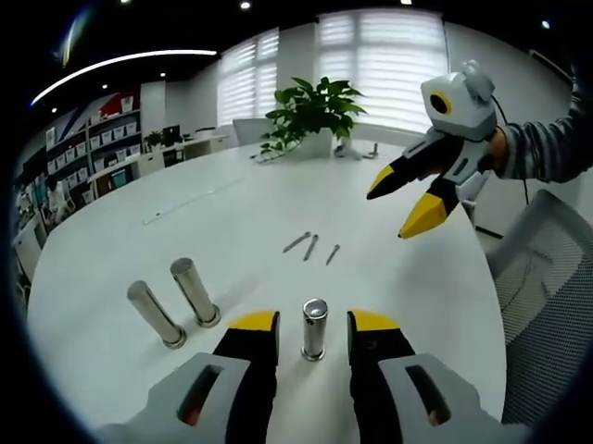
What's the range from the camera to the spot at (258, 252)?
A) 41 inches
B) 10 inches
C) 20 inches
B) 10 inches
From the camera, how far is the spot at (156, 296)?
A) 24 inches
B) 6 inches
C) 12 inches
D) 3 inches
B) 6 inches
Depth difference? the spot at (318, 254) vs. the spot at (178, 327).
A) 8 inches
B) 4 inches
B) 4 inches
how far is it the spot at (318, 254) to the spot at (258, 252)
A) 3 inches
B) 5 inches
A) 3 inches
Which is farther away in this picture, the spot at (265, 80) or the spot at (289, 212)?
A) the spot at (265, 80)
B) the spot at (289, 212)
A) the spot at (265, 80)
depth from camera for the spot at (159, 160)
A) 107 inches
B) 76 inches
B) 76 inches
